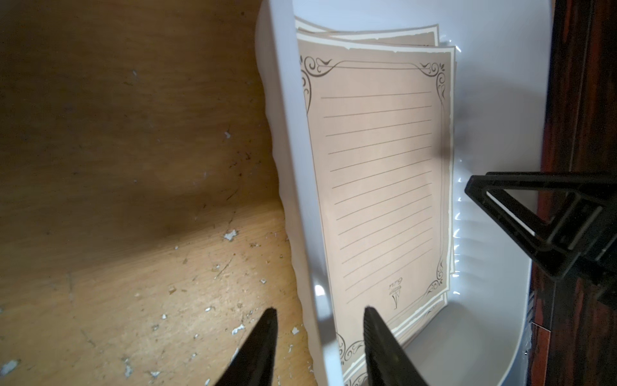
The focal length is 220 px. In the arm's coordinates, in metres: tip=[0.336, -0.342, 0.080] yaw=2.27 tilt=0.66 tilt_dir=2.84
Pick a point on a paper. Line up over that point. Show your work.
Paper: pixel (381, 174)
Going straight down, the gripper lands at: (265, 264)
Gap right in the picture ~ 0.100 m
Gap up in the picture ~ 0.055 m
Picture right, in the arm's axes = (cos(yaw), sin(yaw)) = (cos(2.27), sin(2.27)) = (-0.644, 0.765)
Picture up, in the arm's axes = (-sin(yaw), cos(yaw)) = (-0.765, -0.644)
Move = gap right * picture right + gap up * picture up = 0.100 * (-0.644, 0.765) + 0.055 * (-0.765, -0.644) = (-0.106, 0.041) m
Goal = tip + move = (0.336, -0.342) + (-0.106, 0.041) = (0.230, -0.301) m
Length of the move = sqrt((-0.106)**2 + 0.041**2) = 0.114 m
Already lined up (within 0.02 m)? 0.114 >= 0.02, so no
